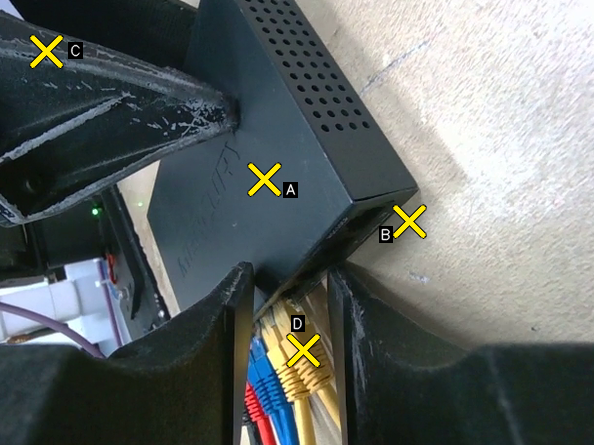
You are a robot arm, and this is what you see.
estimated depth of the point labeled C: 11.2 cm
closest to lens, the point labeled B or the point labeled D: the point labeled B
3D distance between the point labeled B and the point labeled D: 6.1 cm
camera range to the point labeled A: 13.4 cm
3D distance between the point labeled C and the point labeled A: 6.9 cm
